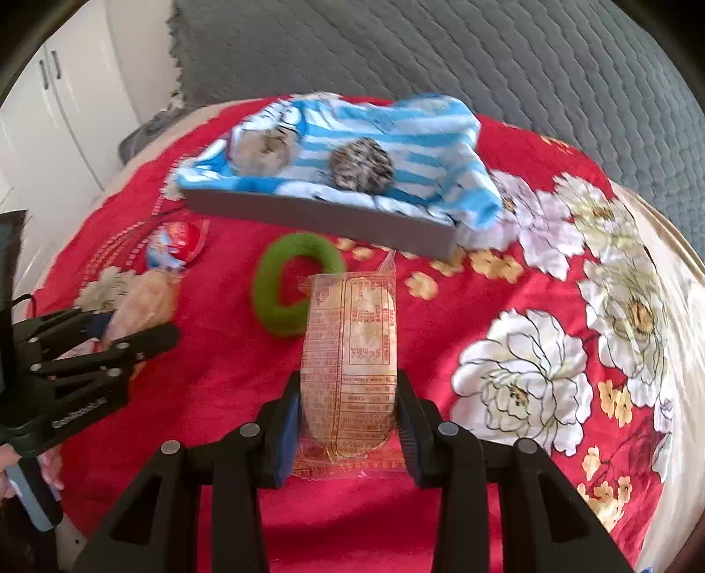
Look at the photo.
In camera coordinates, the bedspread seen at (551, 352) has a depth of 14.5 cm.
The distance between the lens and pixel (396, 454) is 9.7 cm.
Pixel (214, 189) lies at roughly 22.4 cm from the camera.
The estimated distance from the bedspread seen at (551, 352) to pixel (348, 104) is 39.1 cm.
